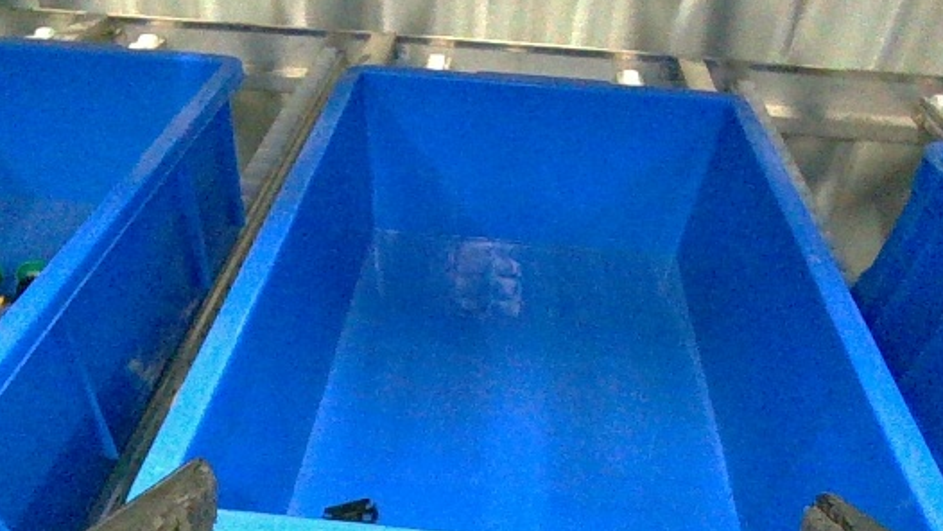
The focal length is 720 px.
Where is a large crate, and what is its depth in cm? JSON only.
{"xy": [536, 316], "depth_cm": 66.4}
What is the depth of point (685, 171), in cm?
68.7
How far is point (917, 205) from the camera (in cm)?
57.4
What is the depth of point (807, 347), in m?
0.430
